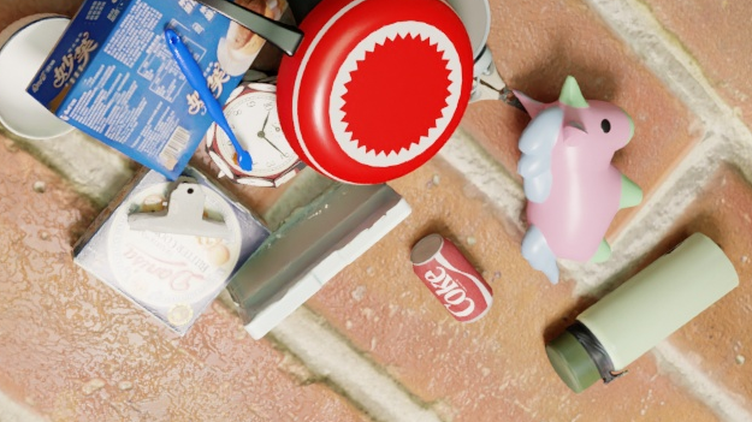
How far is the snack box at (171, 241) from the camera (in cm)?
111.2
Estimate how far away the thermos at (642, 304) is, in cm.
127.1
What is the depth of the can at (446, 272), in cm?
120.6
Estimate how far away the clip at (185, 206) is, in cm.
106.6
